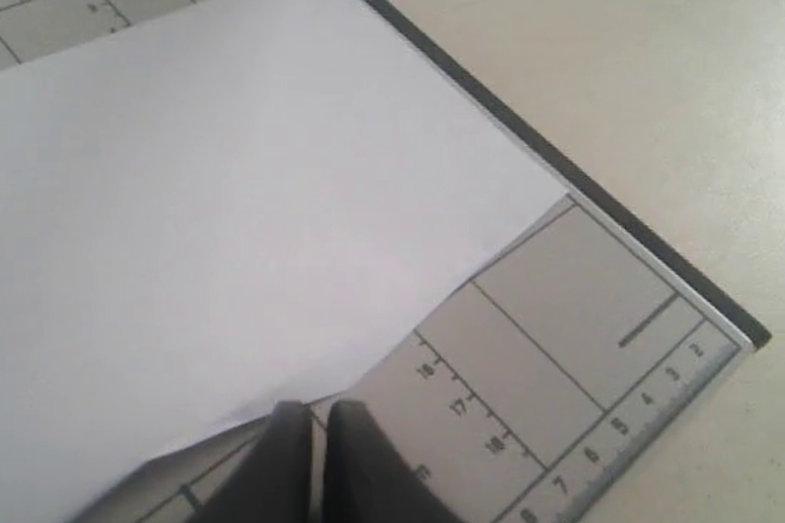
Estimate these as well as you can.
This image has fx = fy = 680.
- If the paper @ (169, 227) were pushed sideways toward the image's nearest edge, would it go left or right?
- left
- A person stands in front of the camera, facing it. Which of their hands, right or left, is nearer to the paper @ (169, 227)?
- right
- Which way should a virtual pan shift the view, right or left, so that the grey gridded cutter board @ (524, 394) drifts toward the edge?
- left
